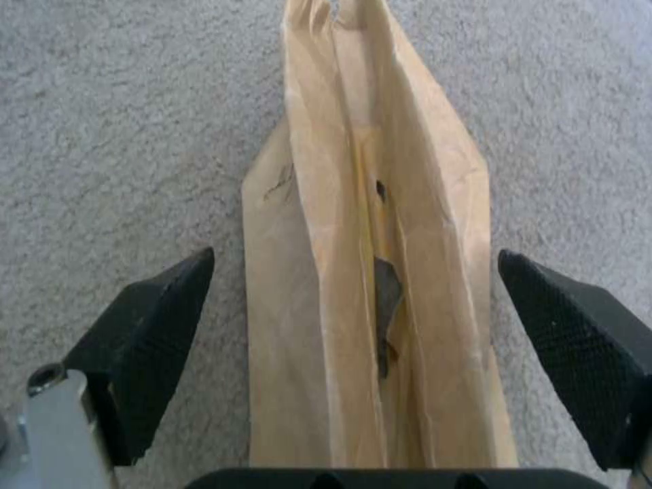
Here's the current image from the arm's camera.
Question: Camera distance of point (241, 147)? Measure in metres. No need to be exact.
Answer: Maybe 0.14 m.

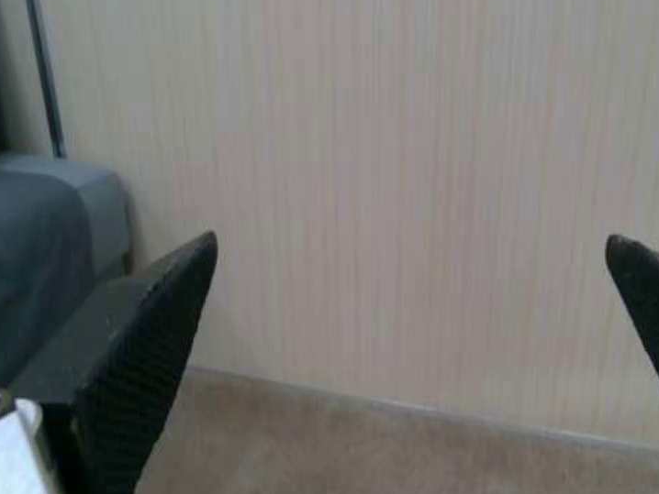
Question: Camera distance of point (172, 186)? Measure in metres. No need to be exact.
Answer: Maybe 0.71 m.

